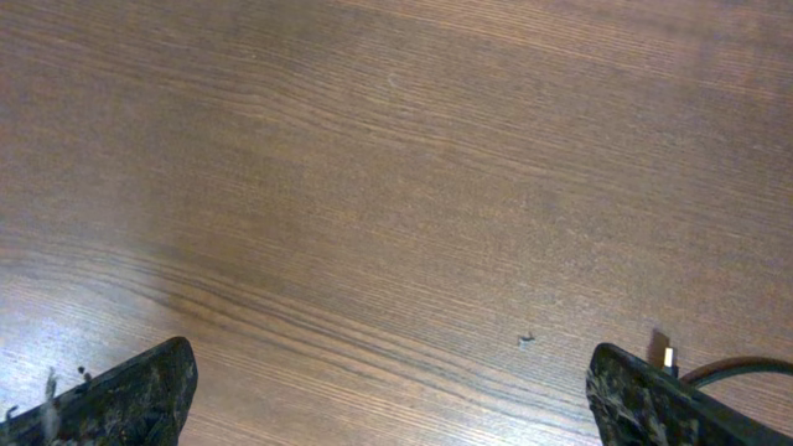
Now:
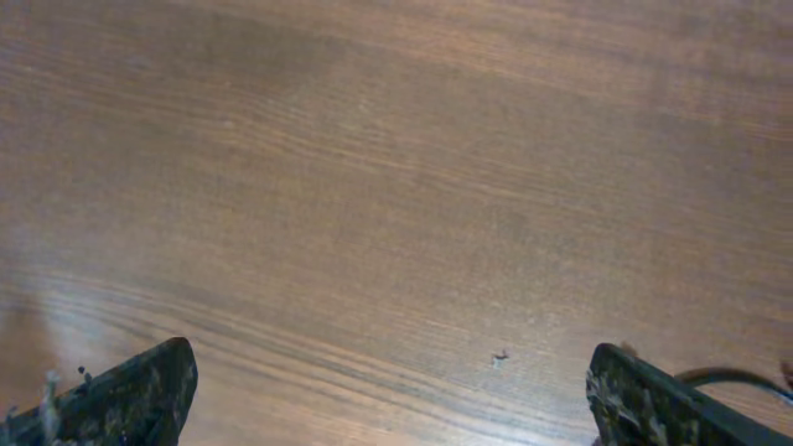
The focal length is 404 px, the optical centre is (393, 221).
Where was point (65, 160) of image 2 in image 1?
[95, 132]
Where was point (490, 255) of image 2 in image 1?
[518, 234]
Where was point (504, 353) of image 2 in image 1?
[531, 335]
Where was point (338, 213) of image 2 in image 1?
[364, 189]
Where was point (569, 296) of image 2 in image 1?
[600, 278]
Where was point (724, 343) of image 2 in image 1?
[764, 331]
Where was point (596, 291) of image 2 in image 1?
[629, 274]
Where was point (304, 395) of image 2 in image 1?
[328, 370]
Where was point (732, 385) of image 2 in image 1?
[770, 375]
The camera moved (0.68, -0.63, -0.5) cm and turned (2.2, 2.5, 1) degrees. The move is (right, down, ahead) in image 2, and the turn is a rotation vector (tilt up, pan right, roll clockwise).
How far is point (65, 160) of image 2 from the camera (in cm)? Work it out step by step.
In image 1: (95, 132)
Lens distortion: small
Without the rotation = (95, 132) rotated by (-2.2, -2.5, -1) degrees = (68, 151)
Shift in y = 151 − 160 = -9 px, too small to triangulate
Estimated depth ≈ 32.3 cm
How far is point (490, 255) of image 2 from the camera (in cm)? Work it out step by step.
In image 1: (518, 234)
Lens distortion: small
Without the rotation = (518, 234) rotated by (-2.2, -2.5, -1) degrees = (499, 247)
Shift in x = 499 − 490 = 9 px, too small to triangulate
Estimated depth ≈ 31.1 cm
